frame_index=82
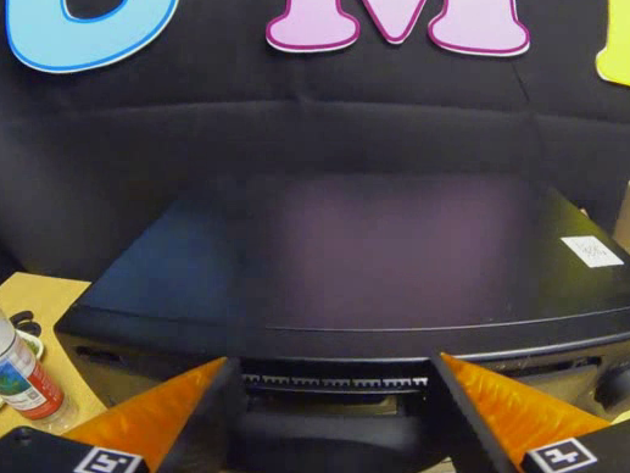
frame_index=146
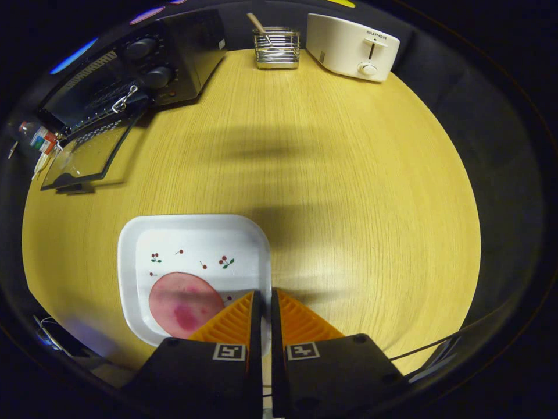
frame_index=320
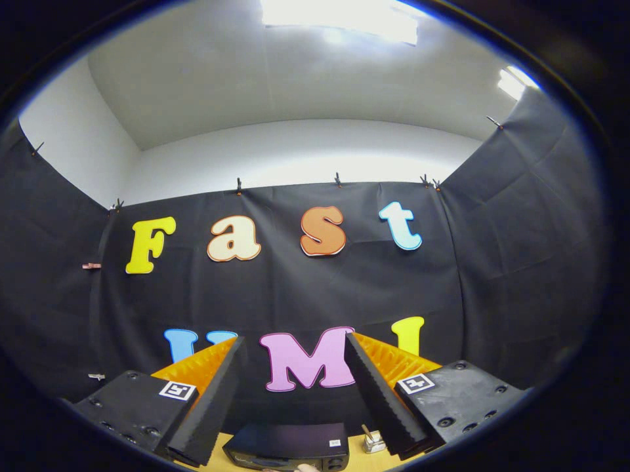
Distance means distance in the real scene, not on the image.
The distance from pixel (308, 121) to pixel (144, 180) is 1.607 m.
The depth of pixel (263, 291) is 0.744 m.
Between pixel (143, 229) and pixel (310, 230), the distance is 0.794 m.
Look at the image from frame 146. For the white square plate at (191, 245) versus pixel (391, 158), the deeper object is pixel (391, 158).
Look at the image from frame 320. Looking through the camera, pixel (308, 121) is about 1.725 m away.
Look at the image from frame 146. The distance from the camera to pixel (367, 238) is 0.171 m.
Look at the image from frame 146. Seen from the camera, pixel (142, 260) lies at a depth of 0.150 m.
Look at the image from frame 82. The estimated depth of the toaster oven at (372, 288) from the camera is 0.184 m.
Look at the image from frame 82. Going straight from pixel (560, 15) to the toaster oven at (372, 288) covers 0.541 m.
